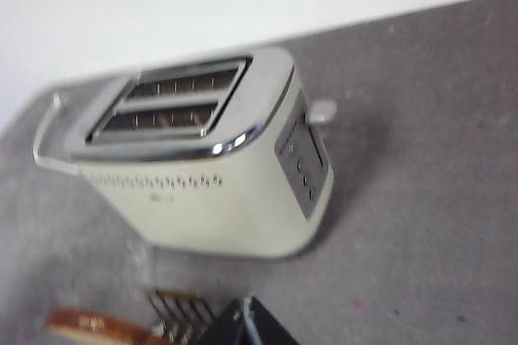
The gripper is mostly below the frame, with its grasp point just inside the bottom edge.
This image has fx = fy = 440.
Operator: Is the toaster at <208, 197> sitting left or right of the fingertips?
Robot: For the toaster at <208, 197>, it's left.
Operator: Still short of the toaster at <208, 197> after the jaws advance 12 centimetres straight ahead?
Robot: Yes
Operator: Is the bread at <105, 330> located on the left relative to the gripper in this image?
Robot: Yes
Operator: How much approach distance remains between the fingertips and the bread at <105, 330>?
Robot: That'd be 18.1 centimetres.
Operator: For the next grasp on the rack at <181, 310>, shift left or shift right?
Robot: Left, no doubt.
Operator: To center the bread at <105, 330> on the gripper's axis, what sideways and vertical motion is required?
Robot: The gripper should go 10.7 centimetres left and 12.6 centimetres down.
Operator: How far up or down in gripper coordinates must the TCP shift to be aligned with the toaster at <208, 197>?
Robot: Move the gripper 5.2 centimetres down.
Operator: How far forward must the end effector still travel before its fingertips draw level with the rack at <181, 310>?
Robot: Approx. 30.6 centimetres.
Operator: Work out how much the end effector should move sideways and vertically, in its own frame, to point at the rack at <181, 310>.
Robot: To line the gripper up with the rack at <181, 310> in its own frame, it should move 6.9 centimetres left and 18.7 centimetres down.
